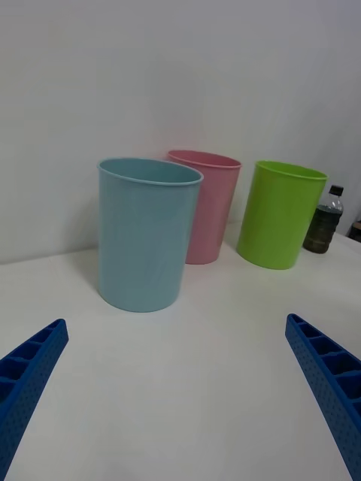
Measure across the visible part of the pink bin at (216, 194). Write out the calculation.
Real size ≈ 21.4 cm
Edge pixels: (203, 152), (219, 249)
Size in pixels = √((219 − 203)² + (249 − 152)²) = 98 px
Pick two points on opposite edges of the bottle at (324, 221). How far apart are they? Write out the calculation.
Real size ≈ 19.1 cm
Edge pixels: (313, 251), (339, 186)
Size in pixels = √((339 − 313)² + (251 − 186)²) = 70 px
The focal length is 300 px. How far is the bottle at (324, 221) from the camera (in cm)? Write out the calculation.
Distance from the camera = focal length × real size / size in pixels = 300 × 19.1 / 70 = 81.9 cm
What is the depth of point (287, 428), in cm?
33.3
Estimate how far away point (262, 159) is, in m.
0.784
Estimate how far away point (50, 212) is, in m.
0.527
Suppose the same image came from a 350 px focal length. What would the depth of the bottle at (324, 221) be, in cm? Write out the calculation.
Distance from the camera = focal length × real size / size in pixels = 350 × 19.1 / 70 = 95.5 cm
